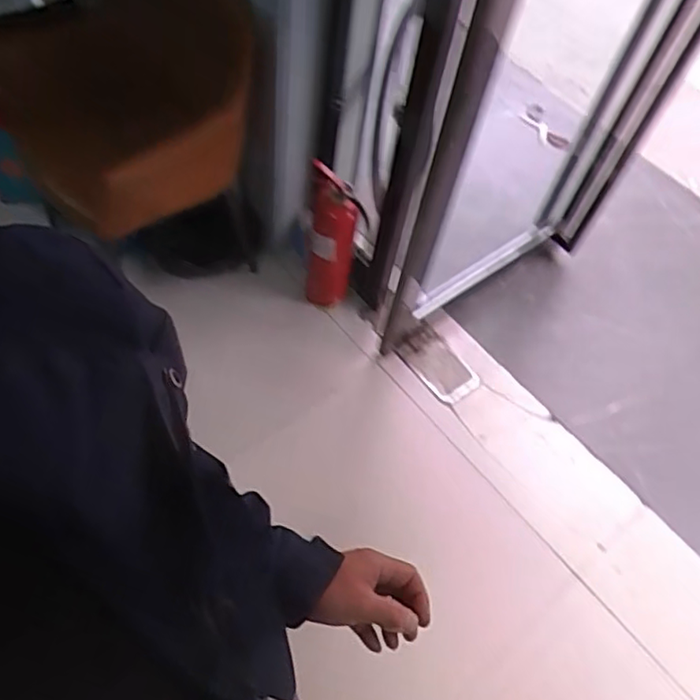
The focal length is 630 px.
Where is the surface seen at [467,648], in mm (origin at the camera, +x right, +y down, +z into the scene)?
(272, 692, 1453)

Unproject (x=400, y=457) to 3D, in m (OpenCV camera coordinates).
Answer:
(0.139, 0.300, 1.744)

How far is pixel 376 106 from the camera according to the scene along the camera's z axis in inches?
78.22

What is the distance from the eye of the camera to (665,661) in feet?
4.836

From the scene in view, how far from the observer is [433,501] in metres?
1.671

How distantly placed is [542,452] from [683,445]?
0.410 metres

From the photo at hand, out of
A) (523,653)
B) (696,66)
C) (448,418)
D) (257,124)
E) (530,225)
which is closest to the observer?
(523,653)

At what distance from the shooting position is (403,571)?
597mm

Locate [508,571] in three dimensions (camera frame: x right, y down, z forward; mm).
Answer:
(395, 553, 1565)

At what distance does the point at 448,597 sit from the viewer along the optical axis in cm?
152.5

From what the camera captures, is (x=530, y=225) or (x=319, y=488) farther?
(x=530, y=225)

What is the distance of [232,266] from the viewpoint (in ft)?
6.235

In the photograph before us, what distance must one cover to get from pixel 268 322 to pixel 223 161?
49.2cm

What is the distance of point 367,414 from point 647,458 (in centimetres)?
79.0

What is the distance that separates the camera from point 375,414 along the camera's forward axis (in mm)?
1810

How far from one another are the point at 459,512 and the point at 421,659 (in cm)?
37.5

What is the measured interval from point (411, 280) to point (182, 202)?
72.6 centimetres

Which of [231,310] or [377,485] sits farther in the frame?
[231,310]

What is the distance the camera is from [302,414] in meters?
1.825

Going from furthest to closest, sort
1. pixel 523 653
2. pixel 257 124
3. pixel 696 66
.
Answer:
pixel 696 66 > pixel 257 124 > pixel 523 653

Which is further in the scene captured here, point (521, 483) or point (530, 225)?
point (530, 225)

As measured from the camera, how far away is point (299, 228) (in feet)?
6.037

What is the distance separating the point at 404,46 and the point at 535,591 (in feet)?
4.804
